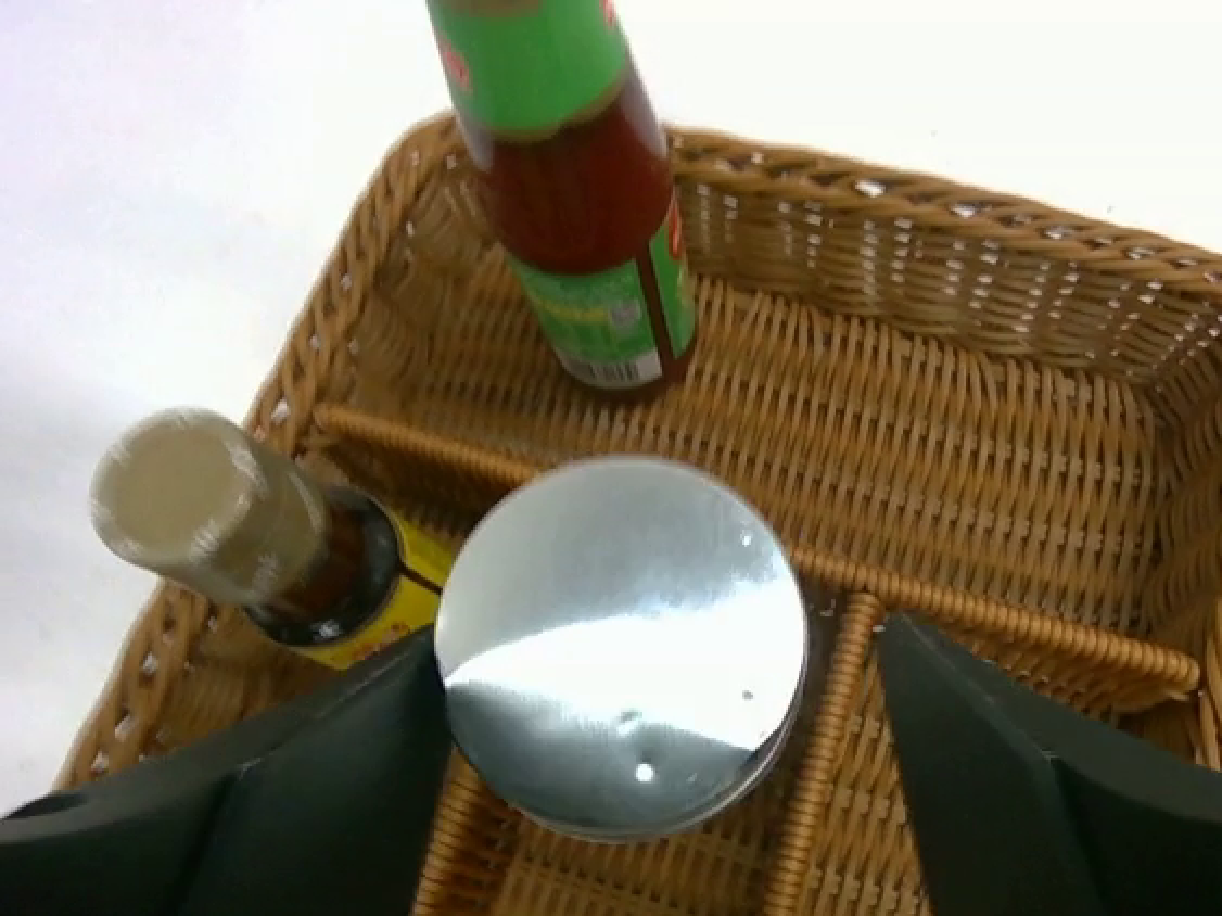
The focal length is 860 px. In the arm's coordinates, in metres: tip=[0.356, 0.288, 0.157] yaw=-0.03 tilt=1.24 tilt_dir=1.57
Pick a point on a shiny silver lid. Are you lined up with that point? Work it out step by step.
Shiny silver lid: at (619, 639)
Going straight down, the gripper lands at: (669, 638)
Offset right in the image ~ -0.006 m
Offset up in the image ~ -0.005 m
Image right, in the arm's axes = (cos(yaw), sin(yaw)) = (cos(-0.03), sin(-0.03)) = (1.000, -0.030)
Image up, in the arm's axes = (-sin(yaw), cos(yaw)) = (0.030, 1.000)
Move = offset right * image right + offset up * image up = -0.006 * (1.000, -0.030) + (-0.005) * (0.030, 1.000) = (-0.006, -0.005) m
Goal = tip + move = (0.356, 0.288) + (-0.006, -0.005) = (0.350, 0.283) m
Distance to move = sqrt((-0.006)**2 + (-0.005)**2) = 0.008 m
Lined up (within 0.02 m)? 0.008 < 0.02, so yes
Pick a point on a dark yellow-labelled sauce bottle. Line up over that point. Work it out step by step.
Dark yellow-labelled sauce bottle: at (196, 500)
Going straight down, the gripper lands at: (669, 638)
Offset right in the image ~ -0.077 m
Offset up in the image ~ 0.019 m
Image right, in the arm's axes = (cos(yaw), sin(yaw)) = (cos(-0.03), sin(-0.03)) = (1.000, -0.030)
Image up, in the arm's axes = (-sin(yaw), cos(yaw)) = (0.030, 1.000)
Move = offset right * image right + offset up * image up = -0.077 * (1.000, -0.030) + 0.019 * (0.030, 1.000) = (-0.076, 0.021) m
Goal = tip + move = (0.356, 0.288) + (-0.076, 0.021) = (0.280, 0.309) m
Distance to move = sqrt((-0.076)**2 + 0.021**2) = 0.079 m
Lined up already (within 0.02 m)? 0.079 >= 0.02, so no
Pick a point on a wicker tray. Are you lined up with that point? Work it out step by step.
Wicker tray: at (1014, 422)
Going straight down, the gripper lands at: (669, 638)
Offset right in the image ~ 0.105 m
Offset up in the image ~ 0.103 m
Image right, in the arm's axes = (cos(yaw), sin(yaw)) = (cos(-0.03), sin(-0.03)) = (1.000, -0.030)
Image up, in the arm's axes = (-sin(yaw), cos(yaw)) = (0.030, 1.000)
Move = offset right * image right + offset up * image up = 0.105 * (1.000, -0.030) + 0.103 * (0.030, 1.000) = (0.108, 0.100) m
Goal = tip + move = (0.356, 0.288) + (0.108, 0.100) = (0.464, 0.388) m
Distance to move = sqrt(0.108**2 + 0.100**2) = 0.147 m
Lined up (within 0.02 m)? 0.147 >= 0.02, so no
